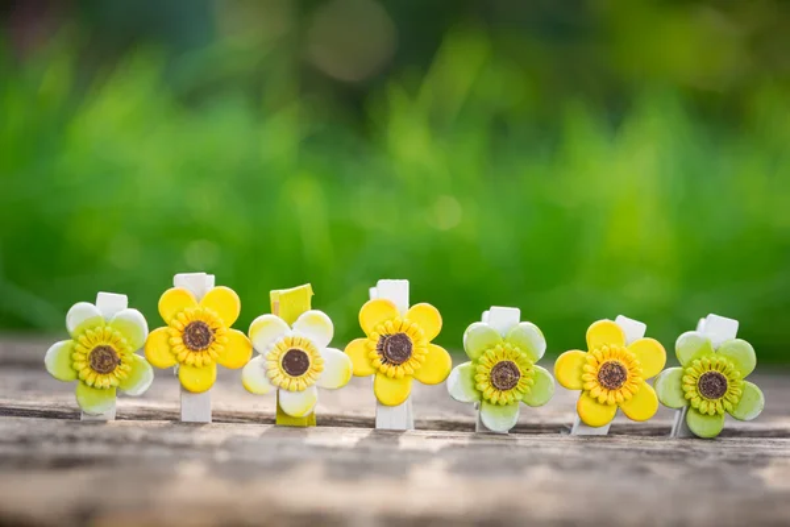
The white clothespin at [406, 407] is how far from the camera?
It's roughly 29.5 centimeters from the lens.
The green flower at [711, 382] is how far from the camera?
It's roughly 29.5 centimeters from the lens.
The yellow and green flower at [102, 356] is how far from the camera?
It's roughly 29.0 centimeters from the lens.
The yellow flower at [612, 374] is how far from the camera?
It's roughly 29.3 centimeters from the lens.
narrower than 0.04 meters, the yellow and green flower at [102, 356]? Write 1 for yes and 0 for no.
1
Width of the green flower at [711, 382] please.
Somewhere near 2.4 centimeters.
